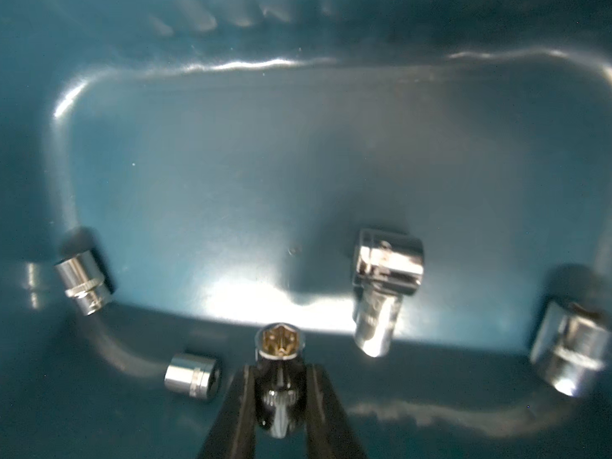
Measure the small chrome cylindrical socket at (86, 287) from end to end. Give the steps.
Actual size ≈ 2.6 cm
Edge pixels: (71, 257), (97, 310)
Size in pixels = √((97 - 71)² + (310 - 257)²) = 59 px
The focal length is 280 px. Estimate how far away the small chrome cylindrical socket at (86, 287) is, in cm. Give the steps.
Depth = focal length × actual size / size in pixels = 280 × 2.6 / 59 = 12.3 cm
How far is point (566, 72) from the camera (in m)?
0.086
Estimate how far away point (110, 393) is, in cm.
13.2
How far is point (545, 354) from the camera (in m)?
0.101
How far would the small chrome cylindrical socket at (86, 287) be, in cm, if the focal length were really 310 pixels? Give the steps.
Depth = focal length × actual size / size in pixels = 310 × 2.6 / 59 = 13.7 cm
